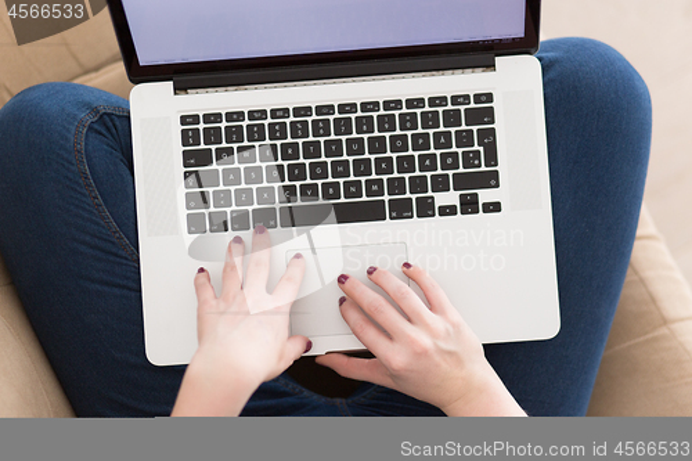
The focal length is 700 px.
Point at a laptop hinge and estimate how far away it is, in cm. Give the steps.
Location: (331, 71)
Opposite edges: (173, 85), (494, 60)
Size in the image = sqrt((494 - 173)^2 + (85 - 60)^2) = 322 px
Physical size ≈ 28.1 cm
Distance = focal length * physical size / size in the image = 700 * 28.1 / 322 = 61.1 cm
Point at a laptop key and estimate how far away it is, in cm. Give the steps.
Location: (332, 211)
Opposite edges: (280, 216), (385, 209)
Size in the image = sqrt((385 - 280)^2 + (216 - 209)^2) = 105 px
Physical size ≈ 9.2 cm
Distance = focal length * physical size / size in the image = 700 * 9.2 / 105 = 61.3 cm
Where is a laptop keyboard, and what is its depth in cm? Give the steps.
Location: (341, 162)
Opposite edges: (186, 173), (496, 151)
Size in the image = sqrt((496 - 186)^2 + (173 - 151)^2) = 311 px
Physical size ≈ 27.1 cm
Distance = focal length * physical size / size in the image = 700 * 27.1 / 311 = 61.0 cm
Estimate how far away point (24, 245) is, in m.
0.632
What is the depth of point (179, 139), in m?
0.608
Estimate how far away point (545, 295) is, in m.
0.610
